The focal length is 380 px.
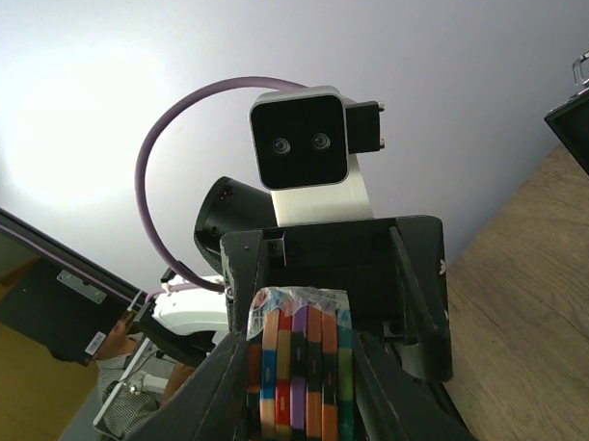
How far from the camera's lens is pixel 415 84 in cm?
68.1

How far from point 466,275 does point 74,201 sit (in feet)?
2.492

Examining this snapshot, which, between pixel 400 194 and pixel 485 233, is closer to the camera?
pixel 485 233

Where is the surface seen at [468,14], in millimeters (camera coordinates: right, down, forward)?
(305, -360, 649)

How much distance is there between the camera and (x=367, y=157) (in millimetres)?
722

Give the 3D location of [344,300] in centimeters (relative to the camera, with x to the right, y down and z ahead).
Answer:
(1.2, 1.9, 8.9)

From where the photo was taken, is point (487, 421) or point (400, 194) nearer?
point (487, 421)

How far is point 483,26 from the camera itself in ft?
2.150

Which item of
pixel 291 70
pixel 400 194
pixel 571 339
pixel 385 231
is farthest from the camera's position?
pixel 400 194

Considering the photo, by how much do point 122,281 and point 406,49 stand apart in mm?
723

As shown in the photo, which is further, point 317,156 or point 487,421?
point 487,421

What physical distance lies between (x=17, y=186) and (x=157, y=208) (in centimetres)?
27.4

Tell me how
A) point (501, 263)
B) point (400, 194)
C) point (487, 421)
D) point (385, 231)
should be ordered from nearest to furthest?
1. point (385, 231)
2. point (487, 421)
3. point (501, 263)
4. point (400, 194)

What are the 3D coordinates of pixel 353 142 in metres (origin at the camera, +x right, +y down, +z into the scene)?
(0.028, -0.036, 0.176)

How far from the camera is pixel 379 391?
0.062 m

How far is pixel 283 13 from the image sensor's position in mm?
635

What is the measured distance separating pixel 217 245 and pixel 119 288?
633 mm

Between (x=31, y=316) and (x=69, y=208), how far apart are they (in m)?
0.225

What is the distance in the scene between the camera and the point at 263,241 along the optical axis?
6.31 inches

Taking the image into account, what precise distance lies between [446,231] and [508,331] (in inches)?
11.20

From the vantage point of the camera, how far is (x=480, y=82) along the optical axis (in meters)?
0.683

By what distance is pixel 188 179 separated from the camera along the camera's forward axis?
0.737 metres

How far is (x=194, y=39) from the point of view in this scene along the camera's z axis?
64.3 cm
